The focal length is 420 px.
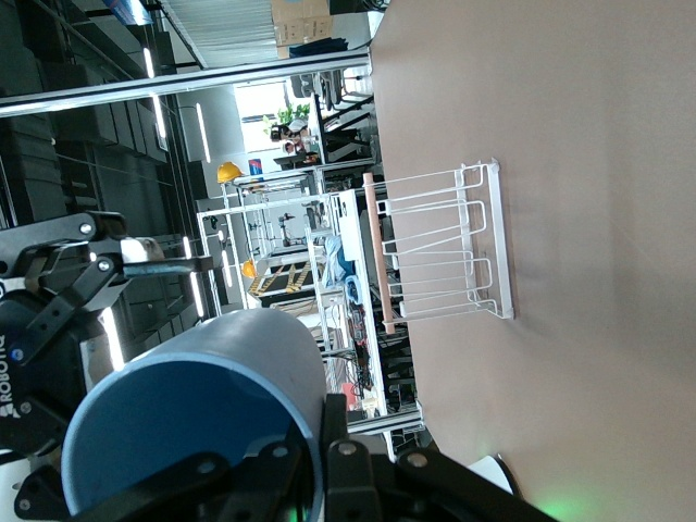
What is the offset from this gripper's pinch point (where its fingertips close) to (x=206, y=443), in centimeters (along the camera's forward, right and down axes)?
(2.4, -5.4, 2.1)

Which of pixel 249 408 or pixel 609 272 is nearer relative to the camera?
pixel 249 408

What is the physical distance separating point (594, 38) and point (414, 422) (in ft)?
4.519

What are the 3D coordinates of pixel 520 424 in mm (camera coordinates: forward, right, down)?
(663, 269, 257)

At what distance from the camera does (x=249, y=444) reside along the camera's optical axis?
199mm

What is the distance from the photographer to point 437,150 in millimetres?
838

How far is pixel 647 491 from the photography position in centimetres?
40.3

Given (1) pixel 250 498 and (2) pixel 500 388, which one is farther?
(2) pixel 500 388

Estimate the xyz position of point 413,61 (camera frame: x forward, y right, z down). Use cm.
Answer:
(88.5, 13.3, -42.5)

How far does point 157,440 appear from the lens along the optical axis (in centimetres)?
16.6

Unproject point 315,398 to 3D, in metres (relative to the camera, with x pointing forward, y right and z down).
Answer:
(0.148, -0.012, 0.048)

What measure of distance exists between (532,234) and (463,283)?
0.293 metres

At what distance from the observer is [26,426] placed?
241 mm

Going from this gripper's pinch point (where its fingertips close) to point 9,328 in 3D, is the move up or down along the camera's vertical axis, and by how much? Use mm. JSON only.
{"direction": "up", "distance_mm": 20}

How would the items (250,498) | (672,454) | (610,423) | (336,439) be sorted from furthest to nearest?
(610,423), (672,454), (336,439), (250,498)

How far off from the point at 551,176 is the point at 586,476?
0.361 meters

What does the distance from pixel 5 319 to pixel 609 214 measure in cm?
47.7

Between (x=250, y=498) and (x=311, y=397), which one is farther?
(x=311, y=397)

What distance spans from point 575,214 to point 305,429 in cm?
41.4

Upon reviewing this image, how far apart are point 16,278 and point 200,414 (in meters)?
0.166

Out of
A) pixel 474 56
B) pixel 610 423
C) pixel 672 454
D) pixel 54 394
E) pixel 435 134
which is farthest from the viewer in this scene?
pixel 435 134

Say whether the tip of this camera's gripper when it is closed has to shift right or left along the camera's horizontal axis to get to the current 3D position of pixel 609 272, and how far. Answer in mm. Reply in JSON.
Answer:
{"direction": "right", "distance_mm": 261}

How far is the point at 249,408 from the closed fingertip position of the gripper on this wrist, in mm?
65

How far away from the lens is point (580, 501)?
1.724 ft

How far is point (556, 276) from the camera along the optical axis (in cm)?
49.6

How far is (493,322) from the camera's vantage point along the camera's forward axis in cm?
70.9

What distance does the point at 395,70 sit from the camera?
1044 millimetres
